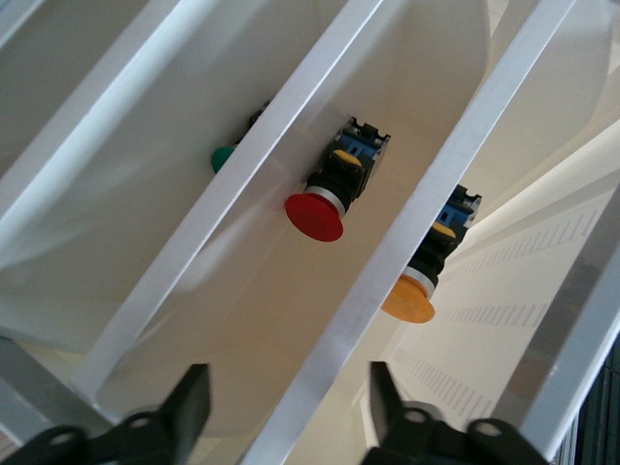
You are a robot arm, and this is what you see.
Operator: What depth does the camera see the drawer at [426, 195] at? [cm]
Robot: 13.2
Operator: The button at [414, 284] — depth? [cm]
Robot: 20.7
Operator: Kindly provide the distance between the point at [435, 260] and the button at [414, 284]. [cm]
Robot: 2.2
Operator: what depth is the point at [361, 302] at
[cm]
Robot: 12.8
Operator: whether the point at [44, 217] is farther from the viewer than the point at [80, 315]
Robot: Nope
Operator: What's the camera's distance to the point at [70, 287]? [cm]
Robot: 20.2
Operator: If I'm looking through this camera, how far away is the point at [89, 175]? [cm]
Robot: 16.9
